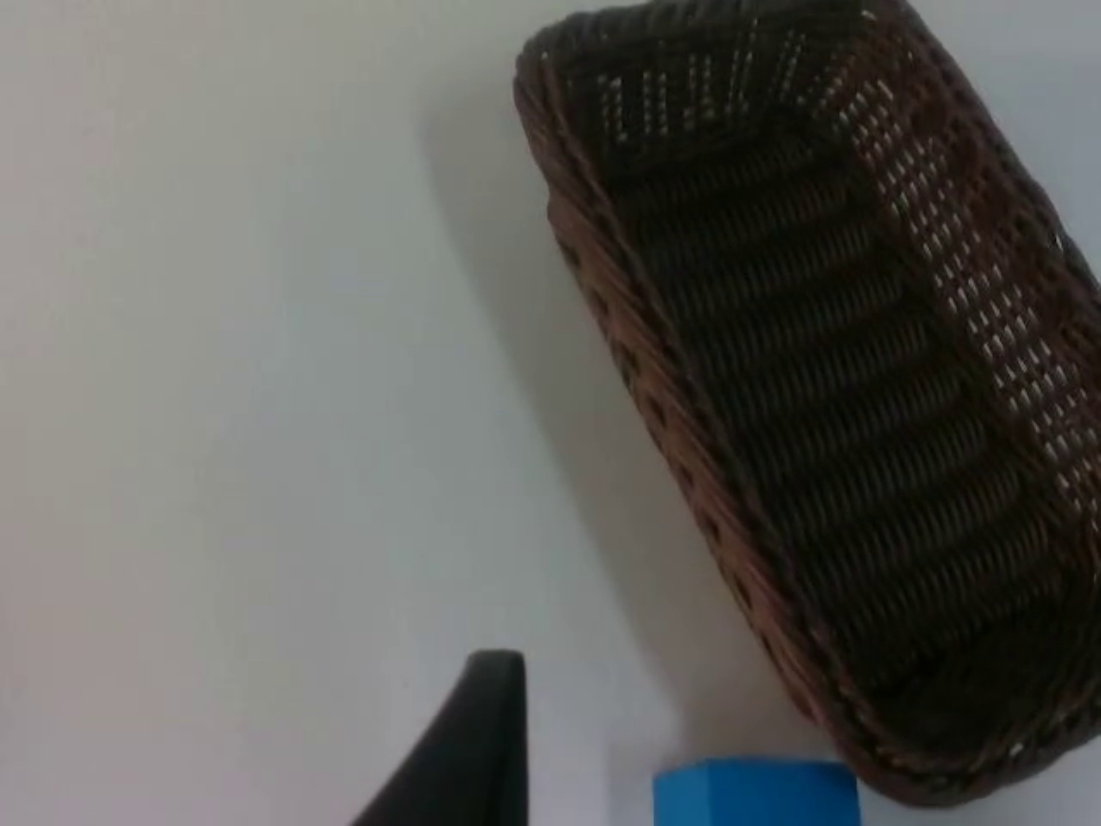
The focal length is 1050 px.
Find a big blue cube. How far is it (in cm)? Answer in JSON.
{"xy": [754, 797], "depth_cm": 31.6}
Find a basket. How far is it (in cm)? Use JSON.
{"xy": [642, 353], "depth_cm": 37.2}
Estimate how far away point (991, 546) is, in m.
0.417
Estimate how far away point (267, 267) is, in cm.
40.2
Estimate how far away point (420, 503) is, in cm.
37.9
